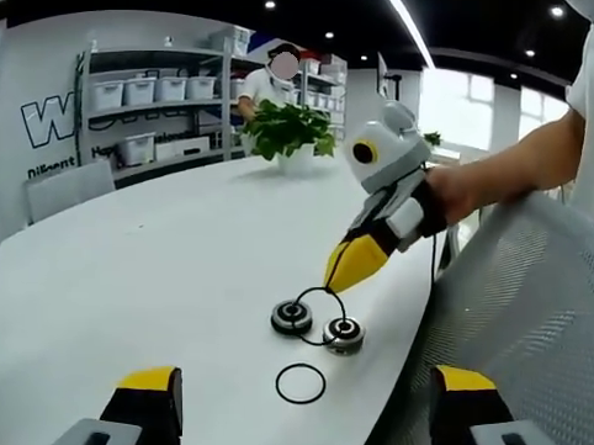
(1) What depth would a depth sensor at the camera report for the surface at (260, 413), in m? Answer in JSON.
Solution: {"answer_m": 0.17}
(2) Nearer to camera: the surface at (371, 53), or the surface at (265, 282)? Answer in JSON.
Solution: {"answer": "surface at (265, 282)"}
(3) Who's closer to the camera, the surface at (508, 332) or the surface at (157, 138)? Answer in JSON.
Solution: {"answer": "surface at (508, 332)"}
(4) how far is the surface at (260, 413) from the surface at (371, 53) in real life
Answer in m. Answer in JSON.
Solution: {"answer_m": 6.10}
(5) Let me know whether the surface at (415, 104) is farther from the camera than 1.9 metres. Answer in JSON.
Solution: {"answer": true}
